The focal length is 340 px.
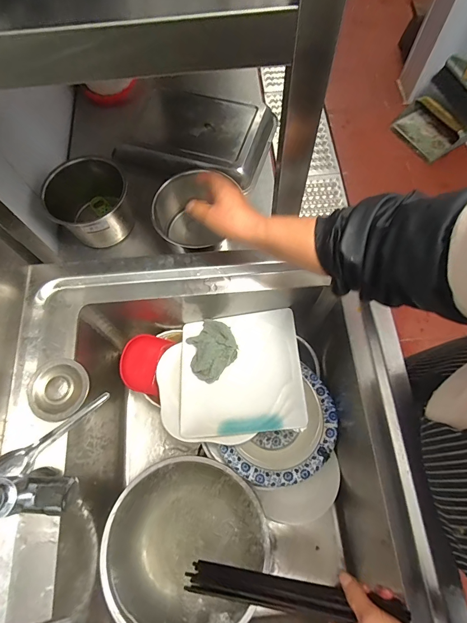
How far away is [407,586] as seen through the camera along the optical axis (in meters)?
0.397

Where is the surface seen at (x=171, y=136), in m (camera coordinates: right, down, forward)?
(-0.146, -0.410, 0.803)

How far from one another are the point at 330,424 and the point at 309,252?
13.15 inches

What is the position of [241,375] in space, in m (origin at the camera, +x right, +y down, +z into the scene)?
(0.015, 0.115, 0.621)

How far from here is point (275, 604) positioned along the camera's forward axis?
1.289 ft

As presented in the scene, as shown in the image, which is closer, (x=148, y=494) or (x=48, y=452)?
(x=48, y=452)

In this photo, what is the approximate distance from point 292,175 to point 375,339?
266 mm

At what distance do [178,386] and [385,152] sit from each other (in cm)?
153.3

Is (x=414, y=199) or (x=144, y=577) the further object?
(x=144, y=577)

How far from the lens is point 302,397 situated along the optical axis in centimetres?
55.5

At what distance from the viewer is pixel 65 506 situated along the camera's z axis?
15.07 inches

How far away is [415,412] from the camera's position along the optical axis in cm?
46.8

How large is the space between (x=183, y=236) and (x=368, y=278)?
1.461 feet

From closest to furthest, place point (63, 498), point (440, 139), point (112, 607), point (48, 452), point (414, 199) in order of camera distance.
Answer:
point (414, 199)
point (63, 498)
point (48, 452)
point (112, 607)
point (440, 139)

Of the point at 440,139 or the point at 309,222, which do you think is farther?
the point at 440,139

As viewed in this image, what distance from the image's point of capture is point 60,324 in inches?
20.55

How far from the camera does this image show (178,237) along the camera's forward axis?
2.372 feet

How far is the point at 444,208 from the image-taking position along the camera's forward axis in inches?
11.84

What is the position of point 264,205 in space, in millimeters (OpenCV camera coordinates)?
(69, -241, 778)

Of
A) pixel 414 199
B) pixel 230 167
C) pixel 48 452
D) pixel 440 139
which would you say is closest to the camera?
pixel 414 199

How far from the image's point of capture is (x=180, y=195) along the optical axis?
0.638 m

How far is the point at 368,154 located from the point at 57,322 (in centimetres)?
156.0

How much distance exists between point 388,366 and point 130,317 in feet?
1.449
